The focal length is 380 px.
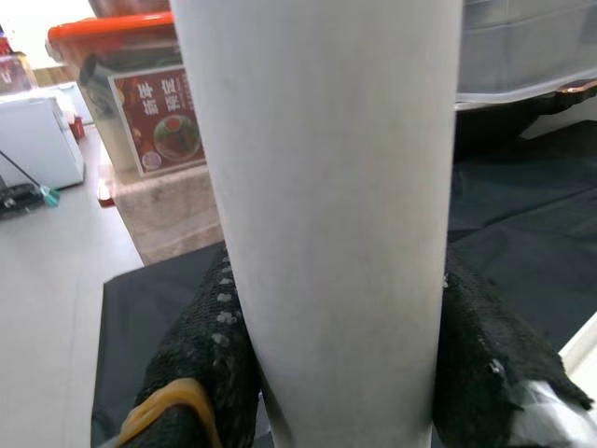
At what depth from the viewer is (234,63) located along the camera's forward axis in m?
0.051

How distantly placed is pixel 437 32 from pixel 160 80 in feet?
2.074

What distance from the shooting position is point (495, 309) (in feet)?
0.205

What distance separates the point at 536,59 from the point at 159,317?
1.689 feet

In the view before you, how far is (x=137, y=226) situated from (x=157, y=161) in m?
0.114

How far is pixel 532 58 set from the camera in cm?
45.6

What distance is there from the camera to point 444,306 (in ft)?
0.219

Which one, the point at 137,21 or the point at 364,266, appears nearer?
the point at 364,266

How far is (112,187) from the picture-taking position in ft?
2.083

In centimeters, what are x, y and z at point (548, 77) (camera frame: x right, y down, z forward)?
(31.1, -17.9, 47.3)

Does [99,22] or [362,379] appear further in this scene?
[99,22]

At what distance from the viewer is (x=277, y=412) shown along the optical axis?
0.228 feet

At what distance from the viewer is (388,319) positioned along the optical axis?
0.055 metres

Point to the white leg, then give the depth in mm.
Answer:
(326, 187), 53 mm

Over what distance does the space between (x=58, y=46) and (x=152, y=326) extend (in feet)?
1.595

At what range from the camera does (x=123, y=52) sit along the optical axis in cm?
56.9

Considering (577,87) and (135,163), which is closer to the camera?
(577,87)

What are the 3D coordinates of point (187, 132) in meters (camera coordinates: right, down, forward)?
(-0.196, -0.149, 0.642)
